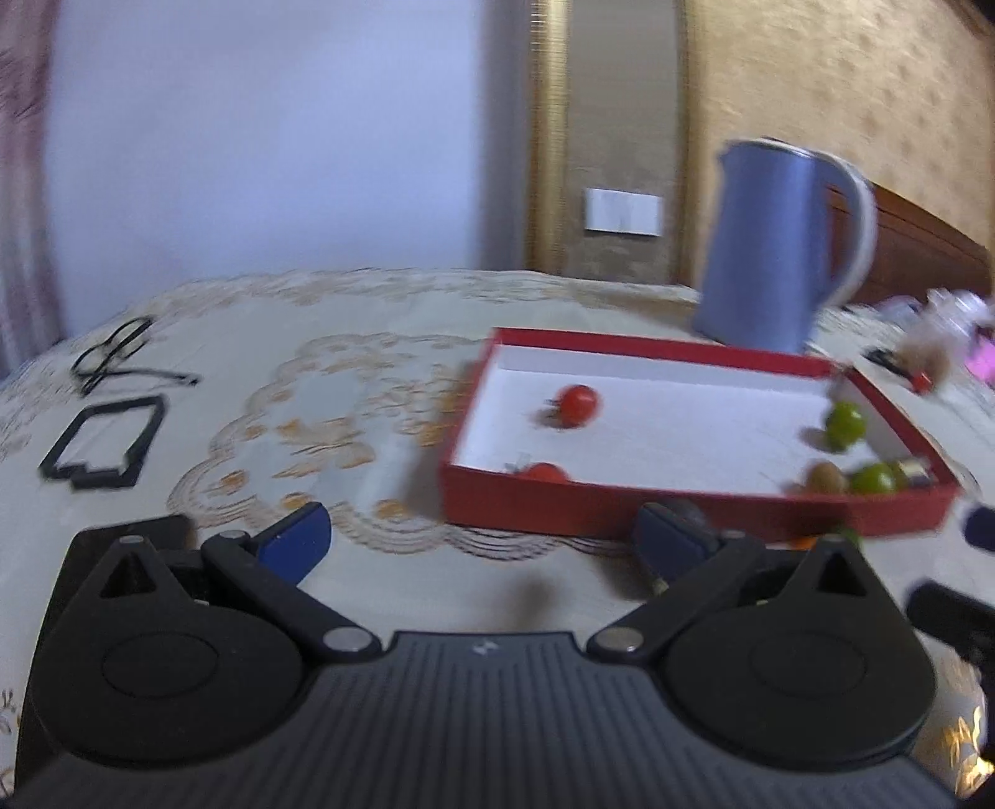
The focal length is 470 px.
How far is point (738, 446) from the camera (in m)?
0.27
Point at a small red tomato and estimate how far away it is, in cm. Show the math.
Position in the image: (578, 402)
Opposite edges: (556, 410), (599, 399)
Apparent size = √((599 - 556)² + (410 - 399)²) = 44 px
Real size ≈ 2.8 cm
Distance from the camera = focal length × real size / apparent size = 470 × 2.8 / 44 = 29.9 cm
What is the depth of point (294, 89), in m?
0.76
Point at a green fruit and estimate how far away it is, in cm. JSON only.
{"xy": [844, 422], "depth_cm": 24.8}
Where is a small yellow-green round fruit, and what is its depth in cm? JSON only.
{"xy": [824, 478], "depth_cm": 20.3}
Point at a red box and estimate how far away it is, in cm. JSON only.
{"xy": [706, 383], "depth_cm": 34.1}
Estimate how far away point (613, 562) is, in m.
0.19
